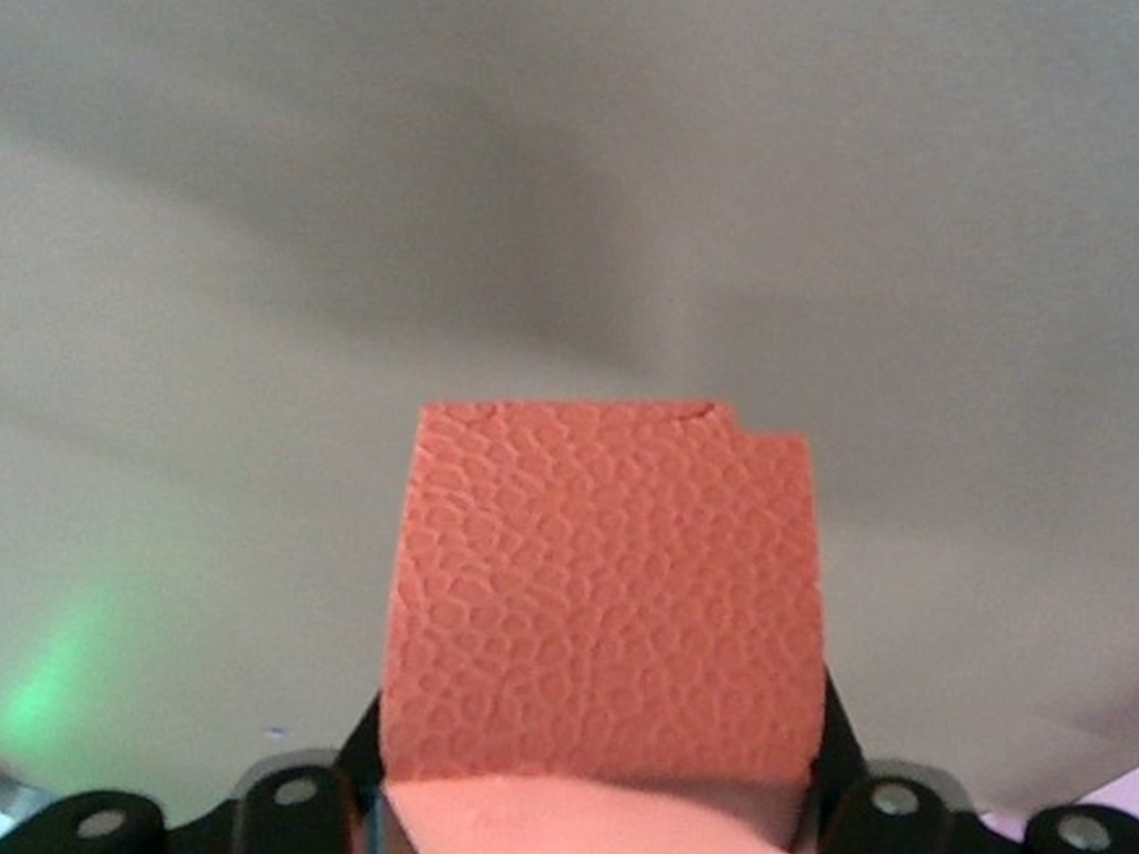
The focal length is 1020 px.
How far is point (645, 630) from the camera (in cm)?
13.5
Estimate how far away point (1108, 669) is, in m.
0.31
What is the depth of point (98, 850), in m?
0.10
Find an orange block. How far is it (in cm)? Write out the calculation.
Pixel: (603, 713)
Opposite edges: (388, 668), (823, 668)
Size in the image = 823 - 388 = 435 px
Physical size: about 5.6 cm
Distance = focal length * physical size / size in the image = 1020 * 5.6 / 435 = 13.1 cm
